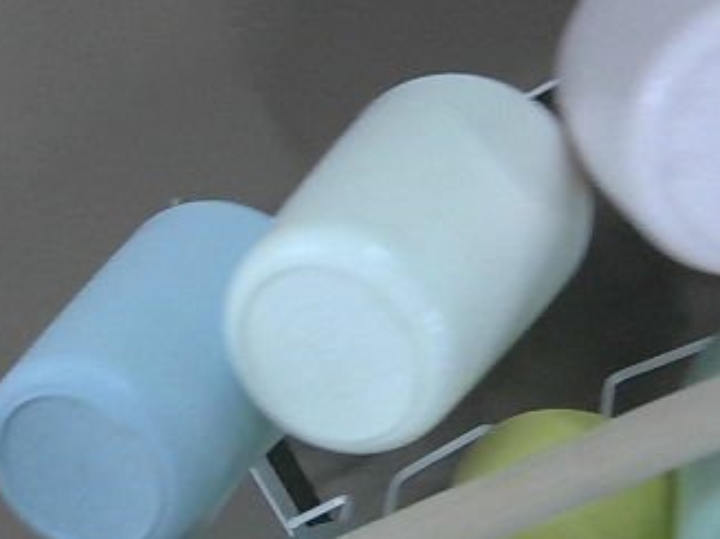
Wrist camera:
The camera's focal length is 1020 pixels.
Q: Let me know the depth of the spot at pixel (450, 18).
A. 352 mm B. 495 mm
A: A
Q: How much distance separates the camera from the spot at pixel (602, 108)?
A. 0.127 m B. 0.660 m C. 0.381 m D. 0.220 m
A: D
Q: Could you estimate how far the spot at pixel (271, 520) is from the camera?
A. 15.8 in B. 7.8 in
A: A
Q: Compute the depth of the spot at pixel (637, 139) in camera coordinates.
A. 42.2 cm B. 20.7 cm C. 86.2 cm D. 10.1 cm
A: B
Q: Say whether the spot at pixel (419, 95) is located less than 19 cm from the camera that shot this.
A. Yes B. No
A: B
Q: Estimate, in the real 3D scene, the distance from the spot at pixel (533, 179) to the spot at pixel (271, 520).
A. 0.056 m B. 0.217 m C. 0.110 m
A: B
